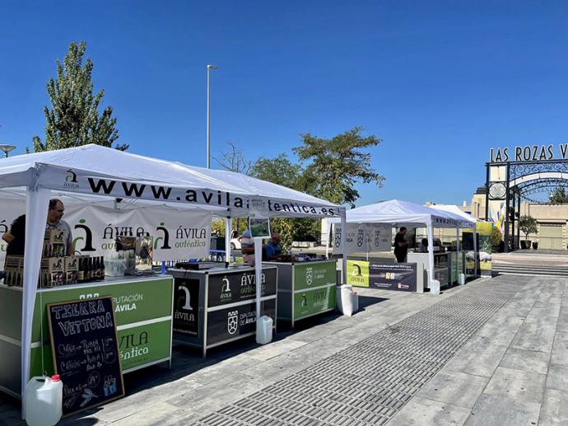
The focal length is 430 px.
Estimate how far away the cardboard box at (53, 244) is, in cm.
417.6
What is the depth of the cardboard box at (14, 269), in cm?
404.7
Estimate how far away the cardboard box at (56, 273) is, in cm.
406.6
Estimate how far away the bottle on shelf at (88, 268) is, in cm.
440.6
